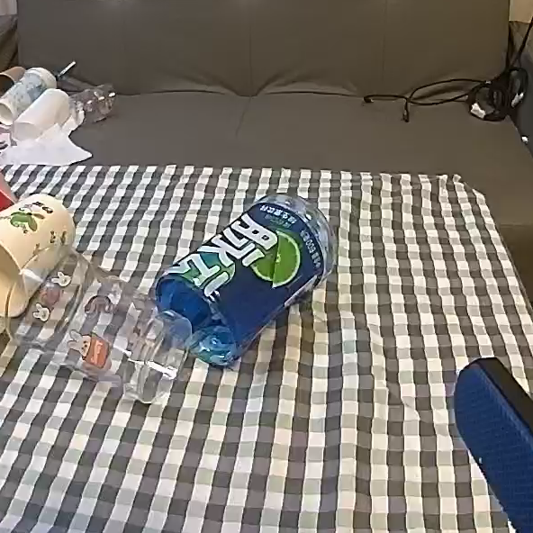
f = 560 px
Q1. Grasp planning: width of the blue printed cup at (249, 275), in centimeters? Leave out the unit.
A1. 6.3

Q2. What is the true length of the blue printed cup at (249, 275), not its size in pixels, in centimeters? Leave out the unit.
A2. 11.4

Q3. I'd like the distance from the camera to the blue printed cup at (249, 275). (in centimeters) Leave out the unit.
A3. 31.7

